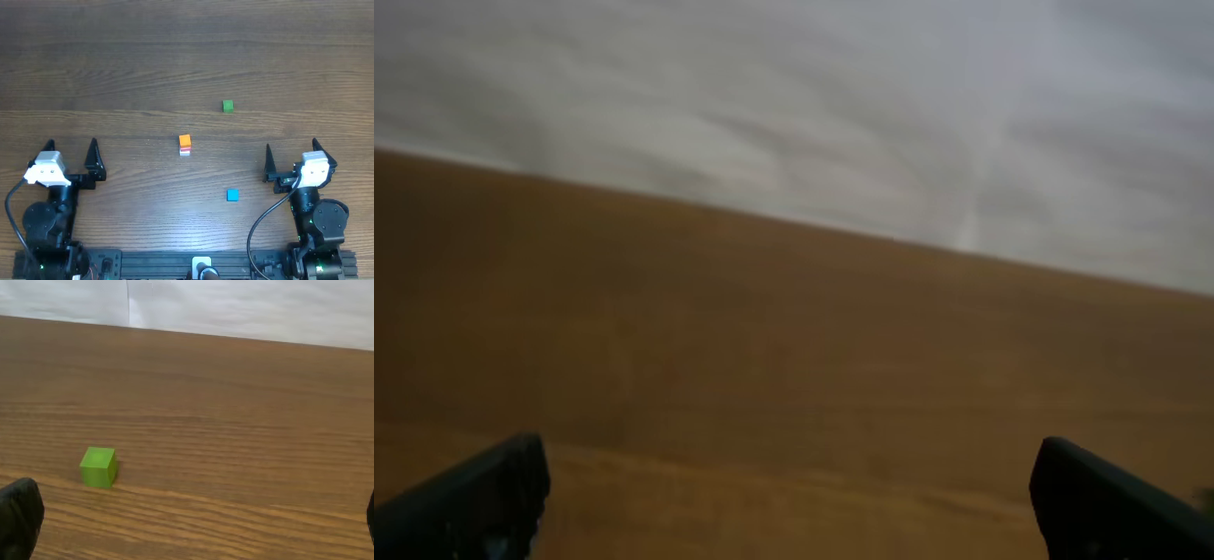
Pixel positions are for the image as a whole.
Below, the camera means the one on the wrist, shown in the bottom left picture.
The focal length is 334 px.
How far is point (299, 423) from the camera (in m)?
0.419
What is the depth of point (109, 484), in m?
0.316
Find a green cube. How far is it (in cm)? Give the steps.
Location: (99, 467)
Edges: (98, 447), (98, 487)
Size in pixels = 487 - 447 = 40 px
Physical size ≈ 3.8 cm
Distance = focal length × physical size / size in pixels = 334 × 3.8 / 40 = 31.7 cm
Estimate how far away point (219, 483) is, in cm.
33.0
